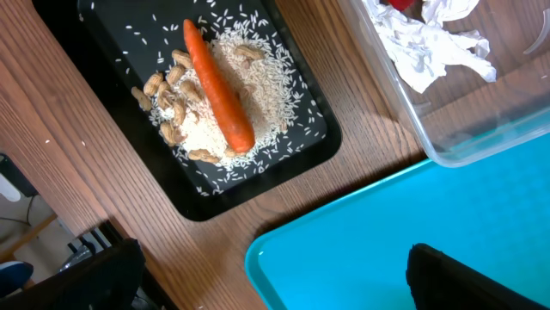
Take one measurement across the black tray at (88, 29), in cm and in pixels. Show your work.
True size ≈ 19.1 cm
Endpoints: (111, 116), (285, 24)
Size in the image = √((285 − 111)² + (116 − 24)²) = 197 px
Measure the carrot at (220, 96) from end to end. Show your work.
True size ≈ 13.4 cm
Endpoints: (184, 22), (248, 151)
Size in the image = √((248 − 184)² + (151 − 22)²) = 144 px
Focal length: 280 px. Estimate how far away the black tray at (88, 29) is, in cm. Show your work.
Depth = focal length × true size ÷ size in the image = 280 × 19.1 ÷ 197 = 27.1 cm
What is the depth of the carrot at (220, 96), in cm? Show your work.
Depth = focal length × true size ÷ size in the image = 280 × 13.4 ÷ 144 = 26.1 cm
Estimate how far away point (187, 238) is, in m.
0.35
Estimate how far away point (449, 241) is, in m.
0.32
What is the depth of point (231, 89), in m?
0.28
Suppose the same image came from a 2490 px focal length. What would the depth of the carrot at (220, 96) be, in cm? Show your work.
Depth = focal length × true size ÷ size in the image = 2490 × 13.4 ÷ 144 = 231.7 cm
